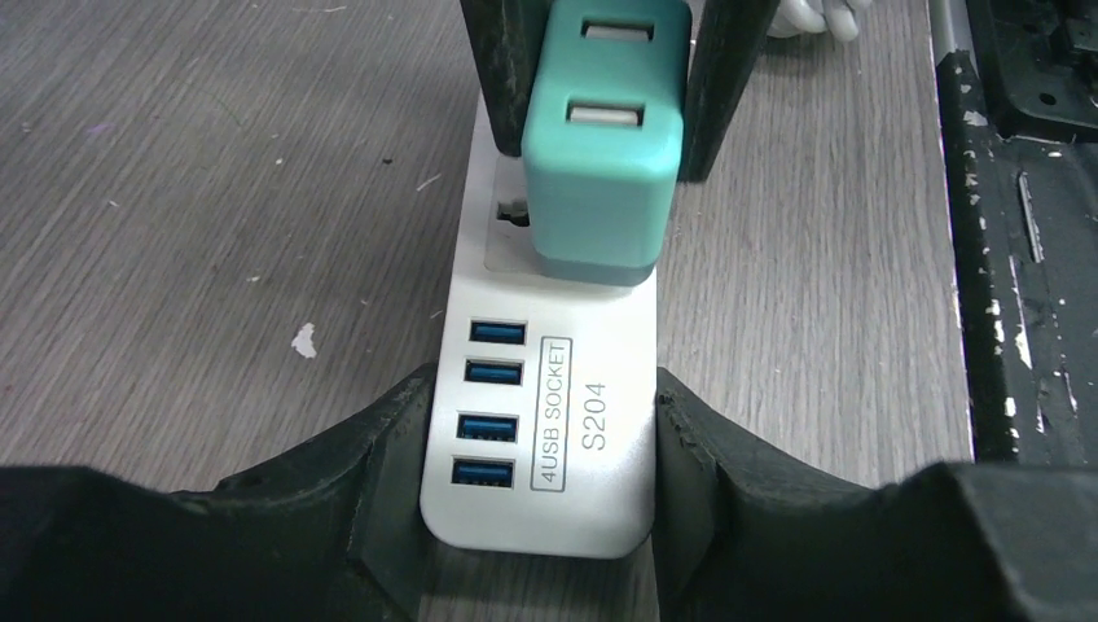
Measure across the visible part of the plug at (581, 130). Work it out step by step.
Physical size ≈ 2.5 cm
Edges: (524, 127), (683, 137)
Size in pixels = √((683 - 524)² + (137 - 127)²) = 159 px
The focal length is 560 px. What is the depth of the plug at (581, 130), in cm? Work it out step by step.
Distance from the camera = focal length · physical size / size in pixels = 560 · 2.5 / 159 = 8.8 cm
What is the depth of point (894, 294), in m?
0.177
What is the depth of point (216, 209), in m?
0.176
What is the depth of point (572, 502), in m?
0.110
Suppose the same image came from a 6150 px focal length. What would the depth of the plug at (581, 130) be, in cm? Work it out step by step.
Distance from the camera = focal length · physical size / size in pixels = 6150 · 2.5 / 159 = 96.7 cm
